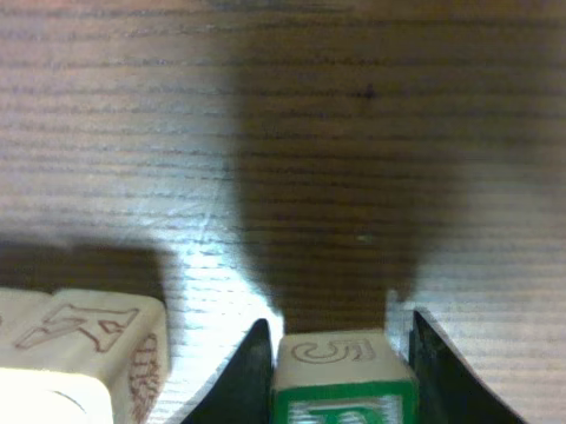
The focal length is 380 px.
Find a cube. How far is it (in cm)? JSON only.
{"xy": [343, 382], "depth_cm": 7.4}
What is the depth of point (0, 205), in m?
0.10
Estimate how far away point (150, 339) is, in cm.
9.8
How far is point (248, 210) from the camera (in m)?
0.10
